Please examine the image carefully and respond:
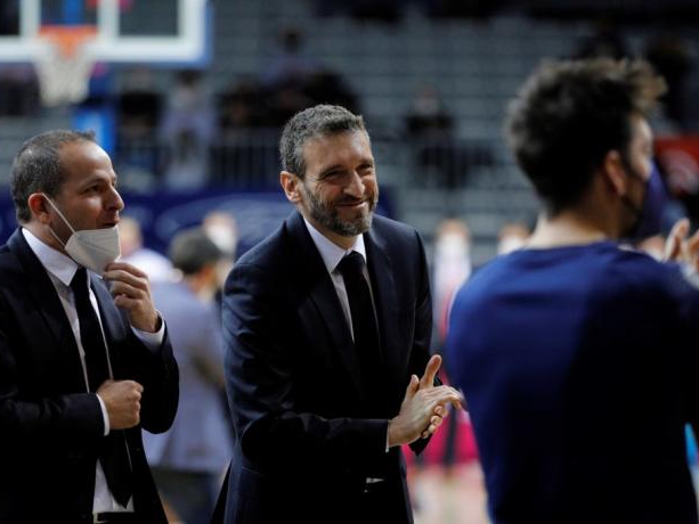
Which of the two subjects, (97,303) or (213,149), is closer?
(97,303)

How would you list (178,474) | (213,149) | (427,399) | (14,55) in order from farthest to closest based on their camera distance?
1. (213,149)
2. (14,55)
3. (178,474)
4. (427,399)

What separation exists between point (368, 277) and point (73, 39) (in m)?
10.4

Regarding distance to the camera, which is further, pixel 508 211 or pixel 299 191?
pixel 508 211

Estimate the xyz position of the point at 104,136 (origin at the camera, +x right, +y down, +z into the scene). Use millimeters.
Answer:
(-3117, -1602, 15547)

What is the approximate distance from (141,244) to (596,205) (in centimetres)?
1227

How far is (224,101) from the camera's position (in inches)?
648

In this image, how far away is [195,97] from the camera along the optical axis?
1582 centimetres

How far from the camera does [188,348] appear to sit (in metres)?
5.77

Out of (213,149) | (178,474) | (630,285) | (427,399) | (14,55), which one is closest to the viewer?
(630,285)

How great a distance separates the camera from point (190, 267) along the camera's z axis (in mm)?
6133

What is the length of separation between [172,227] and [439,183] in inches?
149

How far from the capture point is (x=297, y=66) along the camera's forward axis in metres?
16.6

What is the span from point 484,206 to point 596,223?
14.3 metres

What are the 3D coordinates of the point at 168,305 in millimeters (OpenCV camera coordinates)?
(-865, 209, 5835)

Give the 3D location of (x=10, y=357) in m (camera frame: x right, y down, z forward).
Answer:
(-0.85, 0.24, 3.07)

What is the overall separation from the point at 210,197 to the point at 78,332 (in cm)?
1145

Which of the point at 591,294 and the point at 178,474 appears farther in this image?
the point at 178,474

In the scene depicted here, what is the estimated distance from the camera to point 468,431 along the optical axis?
11717 mm

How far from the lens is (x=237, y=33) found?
19.7 meters

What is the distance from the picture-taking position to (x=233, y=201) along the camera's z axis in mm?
14556

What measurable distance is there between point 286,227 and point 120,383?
0.65 metres

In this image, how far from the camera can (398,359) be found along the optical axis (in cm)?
339
